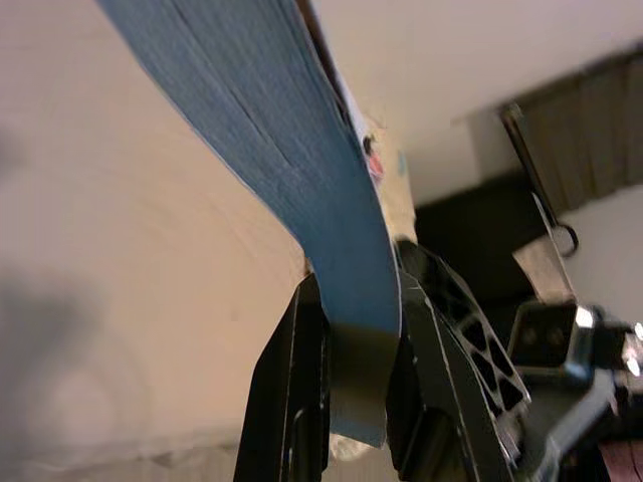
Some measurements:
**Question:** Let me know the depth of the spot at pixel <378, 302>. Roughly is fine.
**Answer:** ~3 inches.

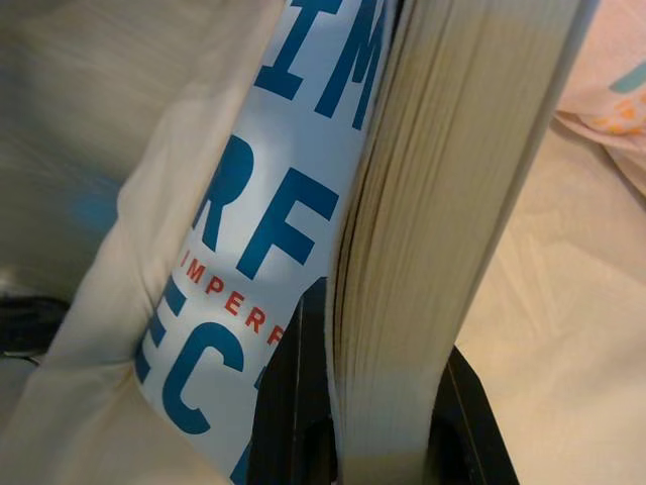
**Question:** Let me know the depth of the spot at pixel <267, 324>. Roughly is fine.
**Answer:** ~5 inches.

